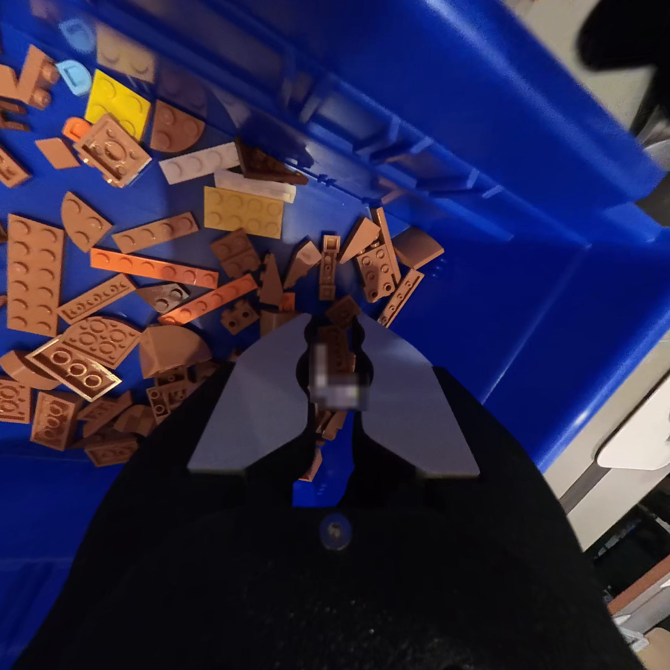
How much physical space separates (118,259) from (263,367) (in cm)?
8.5

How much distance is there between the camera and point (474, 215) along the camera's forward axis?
101mm

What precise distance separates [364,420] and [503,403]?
0.185 feet

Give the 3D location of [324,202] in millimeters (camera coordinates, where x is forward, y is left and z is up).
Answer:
(133, 5, 63)

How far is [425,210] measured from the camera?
4.44 inches

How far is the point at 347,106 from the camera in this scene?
0.062 meters

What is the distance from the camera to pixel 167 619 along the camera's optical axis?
0.040 meters

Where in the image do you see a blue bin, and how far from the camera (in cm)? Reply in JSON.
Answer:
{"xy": [507, 224], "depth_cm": 9.7}

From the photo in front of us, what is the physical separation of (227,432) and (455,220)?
0.108m

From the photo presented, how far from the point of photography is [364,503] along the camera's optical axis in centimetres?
15.2

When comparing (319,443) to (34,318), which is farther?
(319,443)

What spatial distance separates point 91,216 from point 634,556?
195.5cm

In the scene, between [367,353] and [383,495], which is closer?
[367,353]

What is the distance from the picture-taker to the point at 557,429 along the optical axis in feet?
0.276

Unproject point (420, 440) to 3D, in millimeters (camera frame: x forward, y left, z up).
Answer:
(71, -22, -27)

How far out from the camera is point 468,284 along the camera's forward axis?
12.2 cm

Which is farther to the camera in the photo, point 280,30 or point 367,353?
point 367,353

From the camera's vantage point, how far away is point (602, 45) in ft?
0.115
